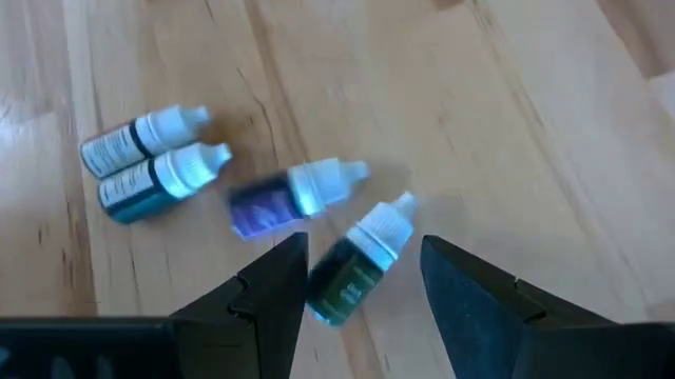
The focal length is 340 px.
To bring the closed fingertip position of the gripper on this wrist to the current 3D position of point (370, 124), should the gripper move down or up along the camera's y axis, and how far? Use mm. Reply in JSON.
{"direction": "up", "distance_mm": 45}

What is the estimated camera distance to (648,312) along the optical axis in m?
0.104

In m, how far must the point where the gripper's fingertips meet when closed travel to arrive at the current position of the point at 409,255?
0.017

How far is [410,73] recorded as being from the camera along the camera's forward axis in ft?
0.443

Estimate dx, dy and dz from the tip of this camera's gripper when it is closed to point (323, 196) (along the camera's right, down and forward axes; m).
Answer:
(-0.016, -0.018, 0.007)

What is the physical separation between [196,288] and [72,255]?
57 mm

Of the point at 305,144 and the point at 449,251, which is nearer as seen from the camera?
the point at 449,251

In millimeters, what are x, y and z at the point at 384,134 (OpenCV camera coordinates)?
(17, -22, 131)

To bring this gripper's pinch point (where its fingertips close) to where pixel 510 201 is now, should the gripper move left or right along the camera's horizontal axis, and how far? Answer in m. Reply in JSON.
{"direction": "right", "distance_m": 0.049}

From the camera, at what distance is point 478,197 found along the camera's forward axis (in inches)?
4.73

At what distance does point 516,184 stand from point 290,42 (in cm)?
10.7

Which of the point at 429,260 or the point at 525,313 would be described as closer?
the point at 525,313

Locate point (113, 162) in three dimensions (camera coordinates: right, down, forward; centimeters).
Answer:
(-8.5, -1.1, 12.7)

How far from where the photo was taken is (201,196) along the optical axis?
0.135 meters

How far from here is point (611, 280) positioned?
10.8 cm

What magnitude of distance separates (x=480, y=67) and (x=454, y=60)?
1.0 centimetres

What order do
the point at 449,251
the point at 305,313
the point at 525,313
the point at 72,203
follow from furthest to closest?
the point at 72,203
the point at 305,313
the point at 449,251
the point at 525,313

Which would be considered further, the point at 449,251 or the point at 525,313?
the point at 449,251

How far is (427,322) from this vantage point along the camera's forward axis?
0.370 feet

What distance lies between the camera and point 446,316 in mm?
89

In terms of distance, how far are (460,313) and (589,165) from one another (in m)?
0.078

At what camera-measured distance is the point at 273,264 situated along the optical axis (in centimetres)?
8.0

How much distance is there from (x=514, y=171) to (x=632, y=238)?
0.042 metres

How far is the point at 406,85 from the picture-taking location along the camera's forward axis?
13.4 centimetres

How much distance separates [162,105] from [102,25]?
0.195 feet

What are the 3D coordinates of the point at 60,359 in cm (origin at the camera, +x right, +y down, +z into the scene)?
(-2.9, 1.7, 3.5)

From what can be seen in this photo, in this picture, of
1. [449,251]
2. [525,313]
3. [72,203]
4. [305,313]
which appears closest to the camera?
[525,313]
